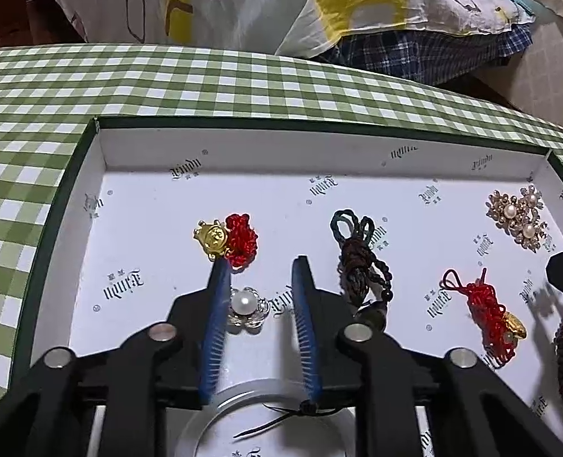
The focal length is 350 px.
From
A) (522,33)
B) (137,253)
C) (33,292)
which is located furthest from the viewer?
(522,33)

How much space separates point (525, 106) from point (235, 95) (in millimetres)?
1649

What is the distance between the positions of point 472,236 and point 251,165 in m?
0.141

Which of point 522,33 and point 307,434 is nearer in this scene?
point 307,434

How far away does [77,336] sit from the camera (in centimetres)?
12.1

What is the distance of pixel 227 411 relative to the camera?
0.116 meters

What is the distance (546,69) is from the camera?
1106mm

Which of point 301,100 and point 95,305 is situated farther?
point 301,100

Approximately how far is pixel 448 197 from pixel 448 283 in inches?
2.61

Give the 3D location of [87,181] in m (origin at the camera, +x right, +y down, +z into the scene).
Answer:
(-0.094, -0.021, 0.148)

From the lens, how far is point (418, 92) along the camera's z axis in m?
0.327

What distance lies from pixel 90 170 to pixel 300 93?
0.195 meters

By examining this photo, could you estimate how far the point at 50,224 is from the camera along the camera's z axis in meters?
0.114

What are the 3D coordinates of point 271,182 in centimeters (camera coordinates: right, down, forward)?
(-0.5, -2.5, 18.9)

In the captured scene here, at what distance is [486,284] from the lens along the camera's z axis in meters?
0.159

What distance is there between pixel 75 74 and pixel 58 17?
5.755 feet

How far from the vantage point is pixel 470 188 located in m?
0.217

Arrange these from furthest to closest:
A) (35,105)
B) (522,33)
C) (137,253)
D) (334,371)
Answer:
(522,33) > (35,105) > (137,253) > (334,371)

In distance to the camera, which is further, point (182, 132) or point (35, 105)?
point (35, 105)

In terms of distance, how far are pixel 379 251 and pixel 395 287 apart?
0.021 m

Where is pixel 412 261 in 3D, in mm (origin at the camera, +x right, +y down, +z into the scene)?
(69, 19, 174)

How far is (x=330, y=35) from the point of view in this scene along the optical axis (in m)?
0.326

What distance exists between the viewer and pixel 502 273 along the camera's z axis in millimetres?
178
